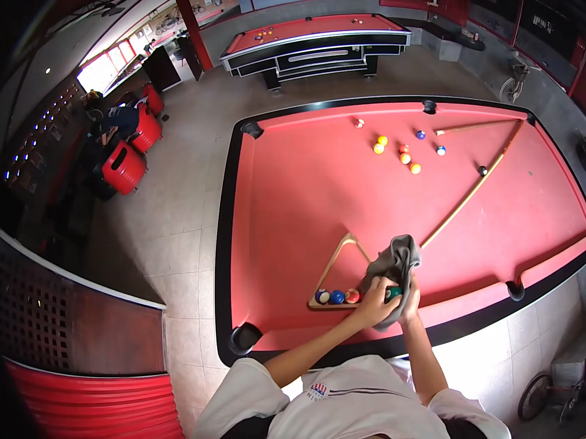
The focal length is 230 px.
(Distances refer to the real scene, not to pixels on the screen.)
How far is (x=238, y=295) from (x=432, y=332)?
64.6 cm

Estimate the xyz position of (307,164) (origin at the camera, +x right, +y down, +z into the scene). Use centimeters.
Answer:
(6.0, -23.4, 93.3)

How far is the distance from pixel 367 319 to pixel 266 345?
377 millimetres

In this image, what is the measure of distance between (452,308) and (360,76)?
2.623 metres

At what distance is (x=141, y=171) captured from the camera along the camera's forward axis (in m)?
2.409

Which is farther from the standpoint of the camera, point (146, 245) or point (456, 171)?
point (146, 245)

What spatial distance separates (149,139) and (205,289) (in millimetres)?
2363

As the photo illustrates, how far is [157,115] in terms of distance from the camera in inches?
109.18

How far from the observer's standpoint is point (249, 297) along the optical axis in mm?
727

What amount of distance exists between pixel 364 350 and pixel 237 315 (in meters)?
0.426

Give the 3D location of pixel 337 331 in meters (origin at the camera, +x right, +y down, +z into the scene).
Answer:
(0.086, 0.230, 0.415)

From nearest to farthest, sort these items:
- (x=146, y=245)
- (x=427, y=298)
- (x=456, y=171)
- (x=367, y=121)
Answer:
1. (x=427, y=298)
2. (x=456, y=171)
3. (x=367, y=121)
4. (x=146, y=245)

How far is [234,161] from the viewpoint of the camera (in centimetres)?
100.4

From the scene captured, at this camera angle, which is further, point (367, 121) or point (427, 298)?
point (367, 121)

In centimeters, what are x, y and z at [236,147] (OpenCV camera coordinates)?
(-28.7, -35.5, 105.1)

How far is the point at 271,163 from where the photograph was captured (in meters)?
0.964

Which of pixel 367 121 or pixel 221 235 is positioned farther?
pixel 367 121

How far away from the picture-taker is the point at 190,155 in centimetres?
236.1

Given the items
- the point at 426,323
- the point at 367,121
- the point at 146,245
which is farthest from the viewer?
the point at 146,245

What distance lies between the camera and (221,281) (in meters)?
0.754

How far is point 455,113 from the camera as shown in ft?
2.832

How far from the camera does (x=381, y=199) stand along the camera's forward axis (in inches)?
31.59

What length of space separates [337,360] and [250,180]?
2.485ft
